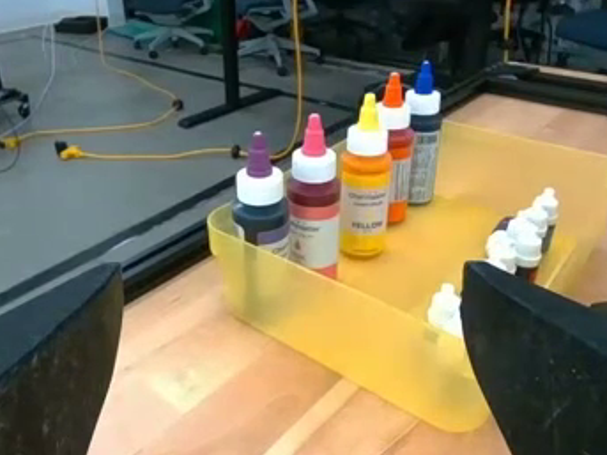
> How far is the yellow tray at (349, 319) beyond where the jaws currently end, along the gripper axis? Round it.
about 6 in
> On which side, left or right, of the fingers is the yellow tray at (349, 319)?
right
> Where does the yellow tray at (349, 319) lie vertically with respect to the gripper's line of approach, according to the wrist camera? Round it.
4 in down
